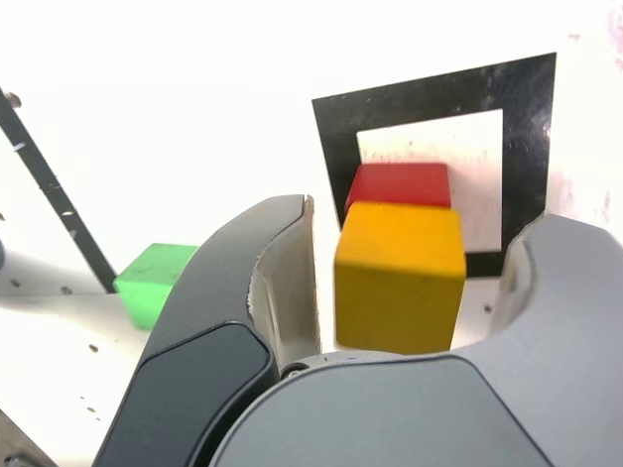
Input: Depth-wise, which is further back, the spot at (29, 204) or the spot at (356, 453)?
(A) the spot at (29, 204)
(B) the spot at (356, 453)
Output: (A) the spot at (29, 204)
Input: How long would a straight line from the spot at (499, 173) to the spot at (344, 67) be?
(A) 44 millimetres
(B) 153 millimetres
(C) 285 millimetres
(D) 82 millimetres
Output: (D) 82 millimetres
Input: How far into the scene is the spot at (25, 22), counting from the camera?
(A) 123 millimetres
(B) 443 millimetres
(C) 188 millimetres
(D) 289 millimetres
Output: (C) 188 millimetres
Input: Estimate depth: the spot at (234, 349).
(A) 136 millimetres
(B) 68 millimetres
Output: (B) 68 millimetres
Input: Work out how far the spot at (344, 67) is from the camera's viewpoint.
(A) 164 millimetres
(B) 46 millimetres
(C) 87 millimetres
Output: (A) 164 millimetres
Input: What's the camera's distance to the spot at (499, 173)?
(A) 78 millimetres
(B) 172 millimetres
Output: (B) 172 millimetres
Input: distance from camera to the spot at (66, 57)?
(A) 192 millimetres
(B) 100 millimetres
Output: (A) 192 millimetres
